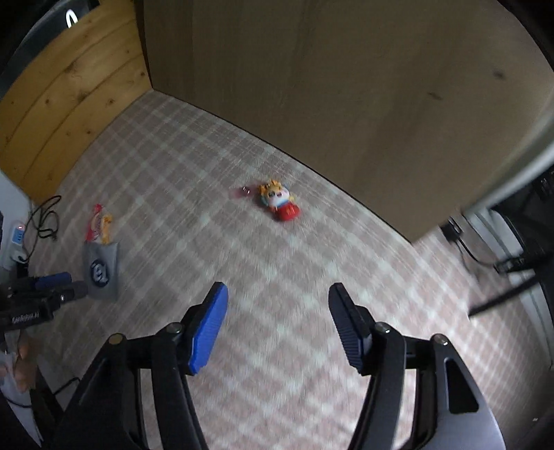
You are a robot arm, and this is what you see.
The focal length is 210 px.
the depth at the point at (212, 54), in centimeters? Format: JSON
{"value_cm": 18.8}
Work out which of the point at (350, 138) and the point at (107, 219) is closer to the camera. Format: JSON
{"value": "point at (350, 138)"}
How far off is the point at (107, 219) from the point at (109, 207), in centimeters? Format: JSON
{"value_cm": 2.3}
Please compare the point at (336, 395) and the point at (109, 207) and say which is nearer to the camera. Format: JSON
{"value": "point at (336, 395)"}
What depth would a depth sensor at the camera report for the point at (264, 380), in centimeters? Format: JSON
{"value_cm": 17.2}
